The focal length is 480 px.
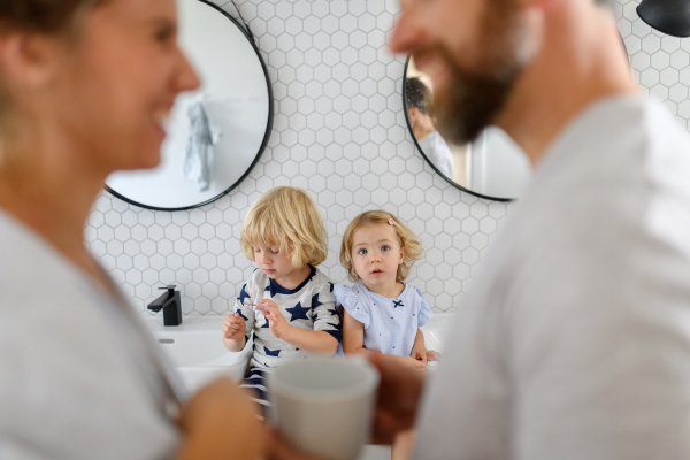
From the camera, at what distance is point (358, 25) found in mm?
1635

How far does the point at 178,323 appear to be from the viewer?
1.70 m

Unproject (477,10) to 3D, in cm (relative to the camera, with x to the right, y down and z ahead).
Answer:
(12, -21, 45)

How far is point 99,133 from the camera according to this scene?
45 cm

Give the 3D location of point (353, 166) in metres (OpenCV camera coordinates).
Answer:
(0.03, -0.23, 1.70)

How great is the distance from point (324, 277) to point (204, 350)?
19.1 inches

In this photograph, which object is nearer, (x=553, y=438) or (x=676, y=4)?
(x=553, y=438)

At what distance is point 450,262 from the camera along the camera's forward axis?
1750mm

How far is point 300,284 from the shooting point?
5.26 ft

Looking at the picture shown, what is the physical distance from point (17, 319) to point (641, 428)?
0.44 m

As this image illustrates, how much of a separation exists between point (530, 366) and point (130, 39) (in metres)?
0.45

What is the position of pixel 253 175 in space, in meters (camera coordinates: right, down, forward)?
(-0.33, -0.20, 1.71)

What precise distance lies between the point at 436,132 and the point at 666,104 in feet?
2.71

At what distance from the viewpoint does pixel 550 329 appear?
13.3 inches

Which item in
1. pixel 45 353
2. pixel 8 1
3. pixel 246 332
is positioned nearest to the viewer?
pixel 45 353

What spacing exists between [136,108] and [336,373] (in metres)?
0.34

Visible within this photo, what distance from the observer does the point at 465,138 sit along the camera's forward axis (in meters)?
0.55

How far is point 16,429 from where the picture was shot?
325mm

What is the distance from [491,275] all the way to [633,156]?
0.14 m

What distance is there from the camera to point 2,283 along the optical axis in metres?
0.34

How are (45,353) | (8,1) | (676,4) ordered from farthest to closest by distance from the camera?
(676,4) > (8,1) > (45,353)

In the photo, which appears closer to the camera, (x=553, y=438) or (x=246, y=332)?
(x=553, y=438)

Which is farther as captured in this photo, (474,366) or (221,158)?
(221,158)
